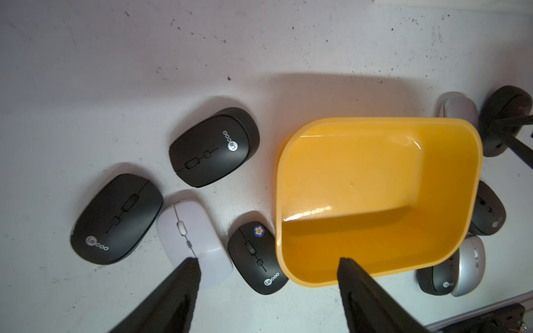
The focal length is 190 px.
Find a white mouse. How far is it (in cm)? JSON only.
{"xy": [193, 239], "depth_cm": 20.4}
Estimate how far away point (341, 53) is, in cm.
22.5
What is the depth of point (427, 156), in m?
0.267
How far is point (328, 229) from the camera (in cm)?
26.1
